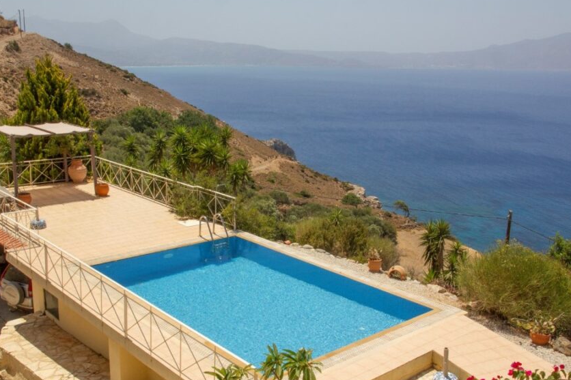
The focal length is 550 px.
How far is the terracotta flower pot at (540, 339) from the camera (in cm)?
937.5
